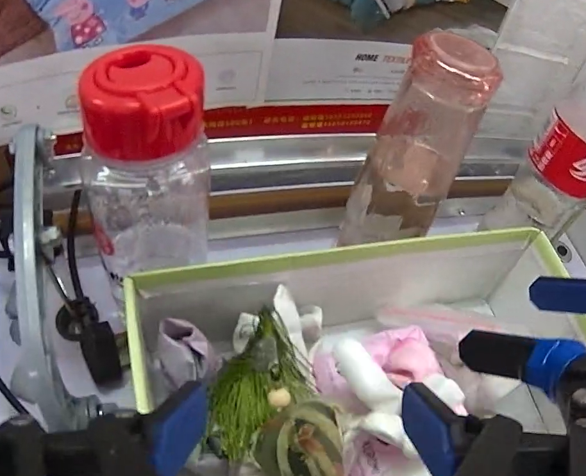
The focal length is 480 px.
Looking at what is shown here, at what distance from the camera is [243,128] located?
13.94 inches

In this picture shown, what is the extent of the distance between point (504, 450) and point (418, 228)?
23.1 centimetres

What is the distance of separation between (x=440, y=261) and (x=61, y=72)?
271 mm

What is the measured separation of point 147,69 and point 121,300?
5.57 inches

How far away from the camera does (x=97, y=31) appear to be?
0.25 metres

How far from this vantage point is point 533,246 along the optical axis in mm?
311

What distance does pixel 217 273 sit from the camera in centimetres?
25.0

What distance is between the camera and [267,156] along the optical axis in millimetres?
301

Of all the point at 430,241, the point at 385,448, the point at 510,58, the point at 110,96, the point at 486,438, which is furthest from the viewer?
the point at 510,58

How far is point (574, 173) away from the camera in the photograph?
28.7 centimetres

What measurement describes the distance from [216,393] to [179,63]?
0.16 m

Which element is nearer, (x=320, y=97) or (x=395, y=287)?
(x=395, y=287)

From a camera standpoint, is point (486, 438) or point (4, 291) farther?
point (4, 291)

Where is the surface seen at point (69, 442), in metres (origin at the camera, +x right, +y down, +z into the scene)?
(-0.047, 0.041, 0.085)

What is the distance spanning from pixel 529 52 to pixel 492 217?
169 millimetres

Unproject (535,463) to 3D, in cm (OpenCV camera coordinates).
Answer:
(5.0, 4.6, 8.1)

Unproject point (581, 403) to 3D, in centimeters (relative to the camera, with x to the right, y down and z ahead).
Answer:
(8.4, 4.7, 11.5)

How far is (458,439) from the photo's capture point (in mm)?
98

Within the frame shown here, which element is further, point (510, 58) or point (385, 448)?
point (510, 58)

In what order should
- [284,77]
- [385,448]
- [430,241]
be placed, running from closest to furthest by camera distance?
[385,448], [430,241], [284,77]

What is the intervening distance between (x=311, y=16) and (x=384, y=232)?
15.3 centimetres

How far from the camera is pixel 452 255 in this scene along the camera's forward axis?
30.0cm

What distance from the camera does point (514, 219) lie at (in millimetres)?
349
